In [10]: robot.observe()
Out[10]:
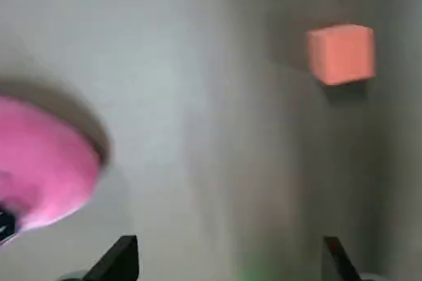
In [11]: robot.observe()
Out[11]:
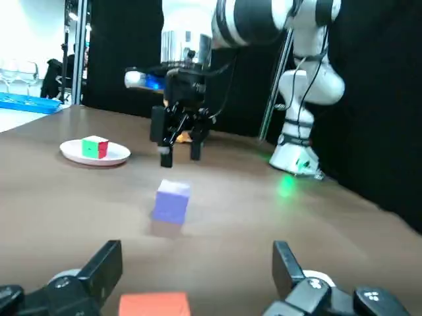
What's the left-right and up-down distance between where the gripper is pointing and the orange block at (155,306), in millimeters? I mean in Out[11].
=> 45 left, 90 down
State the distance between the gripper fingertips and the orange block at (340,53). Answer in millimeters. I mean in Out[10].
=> 306
